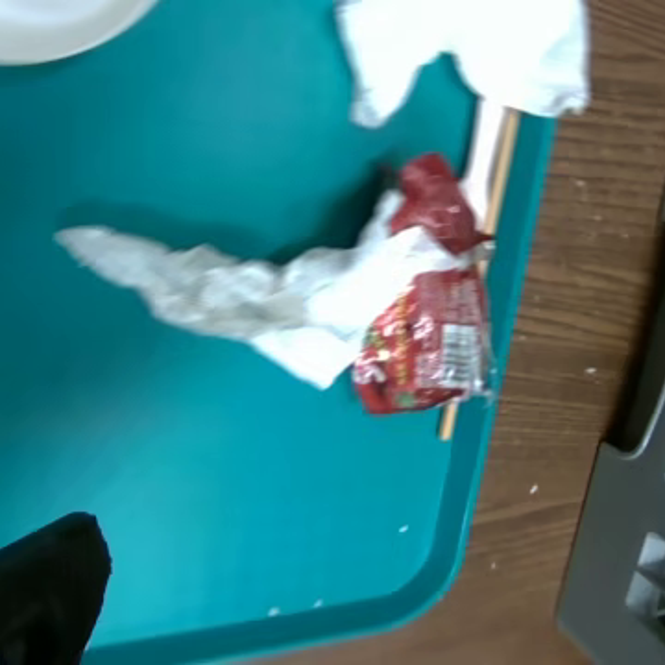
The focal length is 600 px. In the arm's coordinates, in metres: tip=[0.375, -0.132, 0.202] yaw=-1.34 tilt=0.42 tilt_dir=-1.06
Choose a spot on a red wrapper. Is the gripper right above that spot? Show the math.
Red wrapper: at (422, 366)
Where the gripper would land: (224, 276)
Offset right in the image ≈ 0.093 m
Offset up in the image ≈ -0.055 m
Image right, in the arm's axes = (cos(yaw), sin(yaw)) = (cos(-1.34), sin(-1.34)) = (0.229, -0.973)
Image up, in the arm's axes = (-sin(yaw), cos(yaw)) = (0.973, 0.229)
Move = offset right × image right + offset up × image up = 0.093 × (0.229, -0.973) + (-0.055) × (0.973, 0.229) = (-0.032, -0.103) m
Target = tip + move = (0.375, -0.132) + (-0.032, -0.103) = (0.343, -0.235) m
Length of the move = √((-0.032)² + (-0.103)²) = 0.108 m
Lined up (within 0.02 m)? 0.108 ≥ 0.02, so no
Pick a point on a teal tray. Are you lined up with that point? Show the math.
Teal tray: at (24, 407)
Where the gripper would land: (224, 276)
Offset right in the image ≈ -0.087 m
Offset up in the image ≈ -0.057 m
Image right, in the arm's axes = (cos(yaw), sin(yaw)) = (cos(-1.34), sin(-1.34)) = (0.229, -0.973)
Image up, in the arm's axes = (-sin(yaw), cos(yaw)) = (0.973, 0.229)
Move = offset right × image right + offset up × image up = -0.087 × (0.229, -0.973) + (-0.057) × (0.973, 0.229) = (-0.075, 0.072) m
Target = tip + move = (0.375, -0.132) + (-0.075, 0.072) = (0.300, -0.060) m
Length of the move = √((-0.075)² + 0.072²) = 0.104 m
Lined up (within 0.02 m)? 0.104 ≥ 0.02, so no
